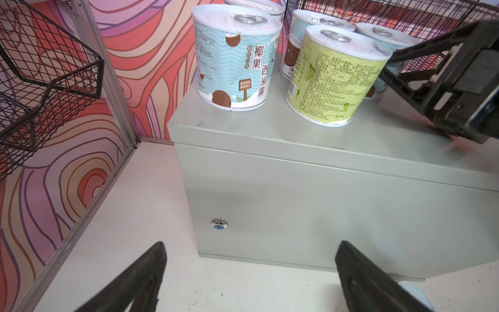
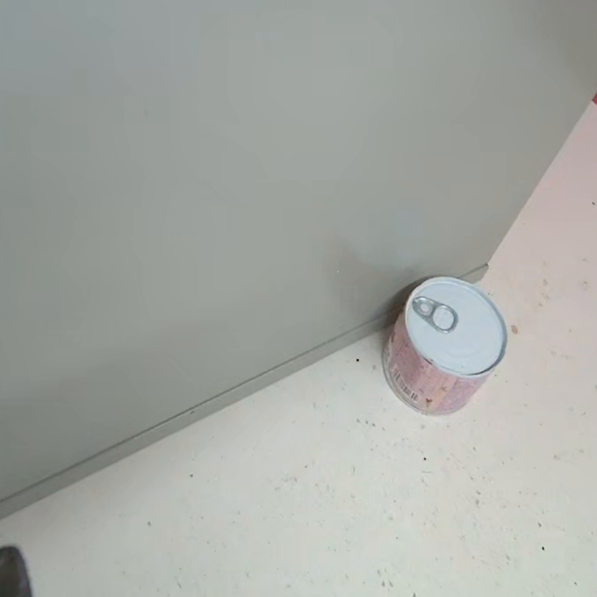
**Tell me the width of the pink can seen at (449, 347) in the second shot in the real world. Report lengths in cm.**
Maybe 7.3cm.

